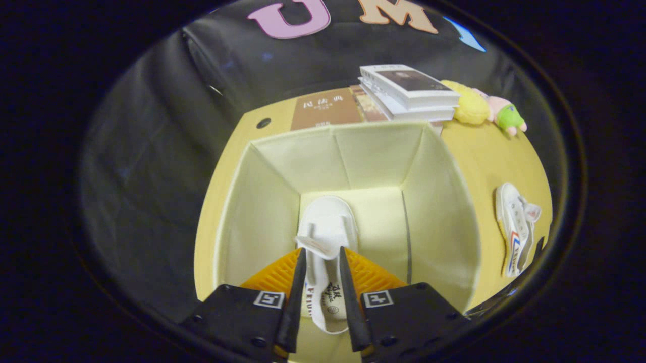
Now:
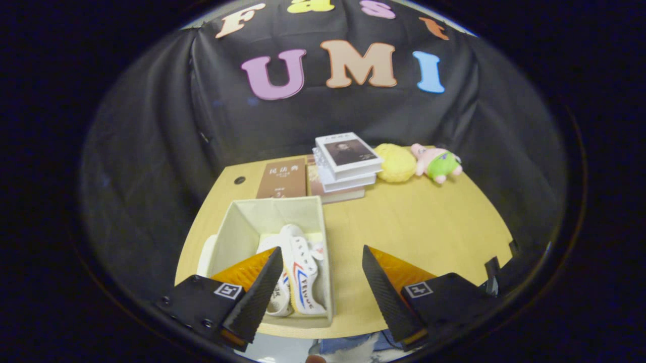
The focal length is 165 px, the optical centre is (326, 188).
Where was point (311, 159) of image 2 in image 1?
[358, 89]
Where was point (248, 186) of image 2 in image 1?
[275, 127]
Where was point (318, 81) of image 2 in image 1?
[349, 18]
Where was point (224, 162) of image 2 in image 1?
[242, 109]
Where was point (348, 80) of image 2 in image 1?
[385, 19]
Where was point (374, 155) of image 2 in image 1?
[447, 87]
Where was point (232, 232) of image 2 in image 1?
[253, 199]
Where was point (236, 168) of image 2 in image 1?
[258, 111]
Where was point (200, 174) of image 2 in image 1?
[214, 129]
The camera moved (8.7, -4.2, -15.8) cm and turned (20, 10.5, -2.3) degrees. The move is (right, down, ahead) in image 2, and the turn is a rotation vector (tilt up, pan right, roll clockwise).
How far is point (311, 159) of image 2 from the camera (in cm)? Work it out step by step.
Same point in image 1: (358, 89)
Lens distortion: too large to triangulate
Depth by eye ~ 69.0 cm
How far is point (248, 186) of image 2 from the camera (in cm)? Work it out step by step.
Same point in image 1: (275, 127)
Lens distortion: too large to triangulate
Depth by eye ~ 63.9 cm
